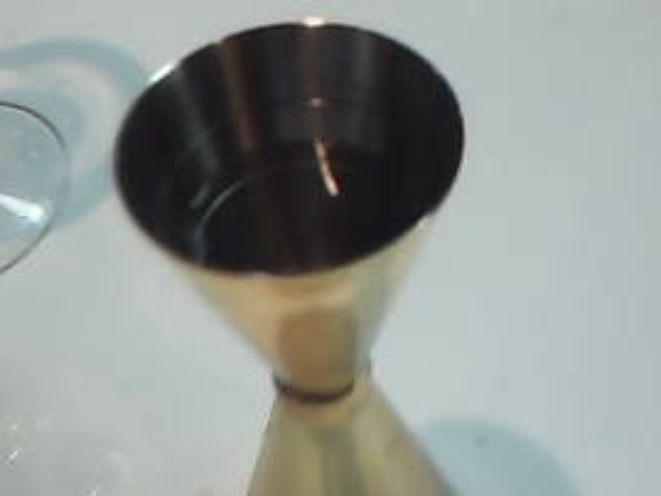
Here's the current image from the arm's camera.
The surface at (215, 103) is 11.9 centimeters above the table.
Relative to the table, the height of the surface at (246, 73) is 12.1 centimeters.
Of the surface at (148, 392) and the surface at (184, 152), the surface at (184, 152) is higher.
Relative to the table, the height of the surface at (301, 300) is 11.6 centimeters.
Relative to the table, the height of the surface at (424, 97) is 12.2 centimeters.
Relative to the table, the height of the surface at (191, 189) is 11.2 centimeters.
